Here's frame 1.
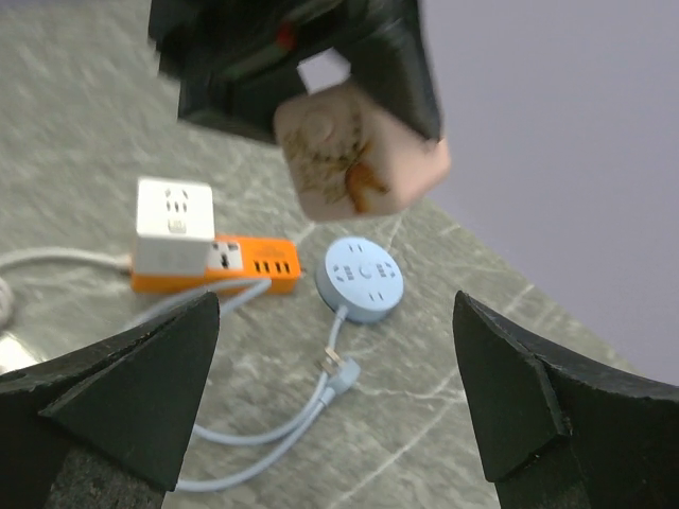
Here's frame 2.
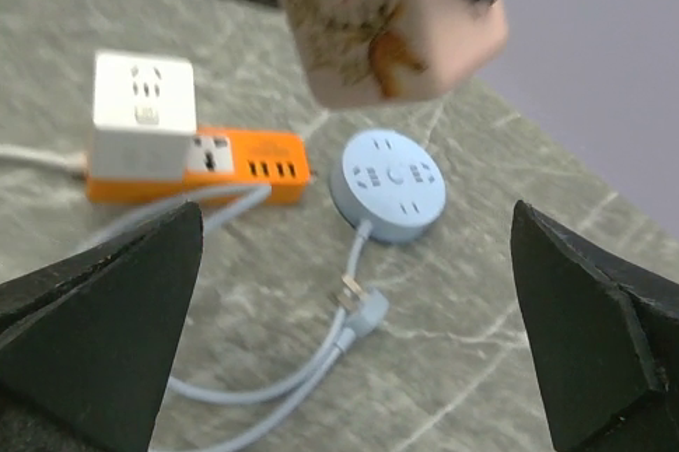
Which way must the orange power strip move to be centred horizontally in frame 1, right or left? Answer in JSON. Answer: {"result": "right"}
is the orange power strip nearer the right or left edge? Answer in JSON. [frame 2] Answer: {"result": "left"}
